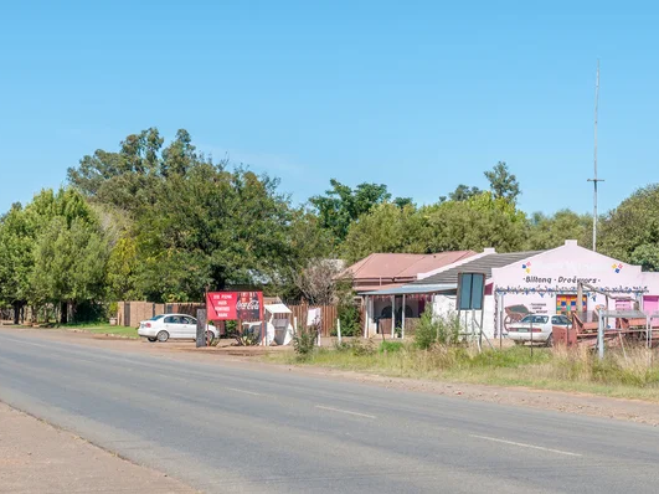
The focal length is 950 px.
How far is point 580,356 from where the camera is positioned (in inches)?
1003

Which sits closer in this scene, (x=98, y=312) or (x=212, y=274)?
(x=212, y=274)

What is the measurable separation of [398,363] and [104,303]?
51389 millimetres

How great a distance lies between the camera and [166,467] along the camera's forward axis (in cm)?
1123

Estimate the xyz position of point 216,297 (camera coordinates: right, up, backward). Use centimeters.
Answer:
(-534, -238, -4515)

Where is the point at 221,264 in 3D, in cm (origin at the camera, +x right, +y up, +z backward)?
(-566, -94, -5003)

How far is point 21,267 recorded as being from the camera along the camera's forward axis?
261ft

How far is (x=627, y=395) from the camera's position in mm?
21485

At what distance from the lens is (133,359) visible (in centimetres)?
3400

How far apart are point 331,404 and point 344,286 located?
3775 cm

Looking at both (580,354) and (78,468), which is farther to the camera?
(580,354)

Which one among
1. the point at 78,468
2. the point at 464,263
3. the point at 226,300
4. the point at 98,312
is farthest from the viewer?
the point at 98,312

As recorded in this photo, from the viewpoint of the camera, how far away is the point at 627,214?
241 ft

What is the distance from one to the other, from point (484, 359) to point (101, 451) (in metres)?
18.1

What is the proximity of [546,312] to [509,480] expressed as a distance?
41.9 meters

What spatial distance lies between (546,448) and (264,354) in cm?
2723

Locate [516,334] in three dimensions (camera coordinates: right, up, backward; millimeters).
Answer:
(8196, -3827, -41713)

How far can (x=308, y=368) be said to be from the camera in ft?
105

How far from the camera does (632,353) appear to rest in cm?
2551

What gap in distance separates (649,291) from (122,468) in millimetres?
46682

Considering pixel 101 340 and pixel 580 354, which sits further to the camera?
pixel 101 340

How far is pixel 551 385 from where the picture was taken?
23881 millimetres

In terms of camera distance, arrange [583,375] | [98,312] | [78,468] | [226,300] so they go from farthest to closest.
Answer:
1. [98,312]
2. [226,300]
3. [583,375]
4. [78,468]
